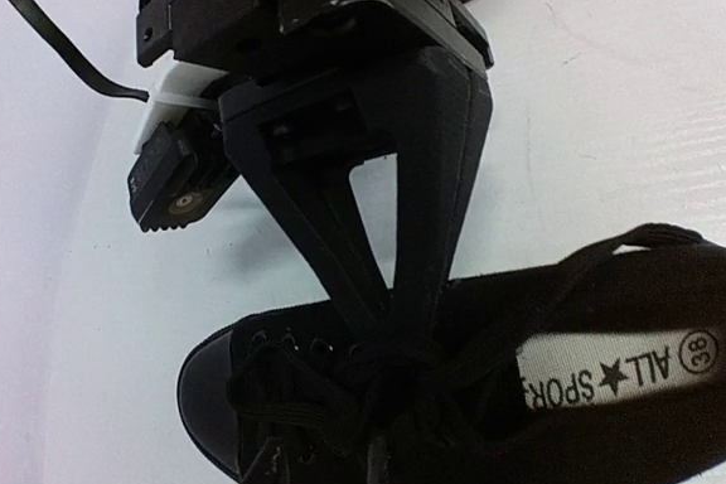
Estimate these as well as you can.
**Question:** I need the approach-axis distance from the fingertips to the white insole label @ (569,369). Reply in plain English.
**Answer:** The white insole label @ (569,369) lies ahead of the gripper tips, along the gripper axis, by 21 millimeters.

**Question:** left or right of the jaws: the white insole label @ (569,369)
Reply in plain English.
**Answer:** The white insole label @ (569,369) is positioned to the gripper's right.

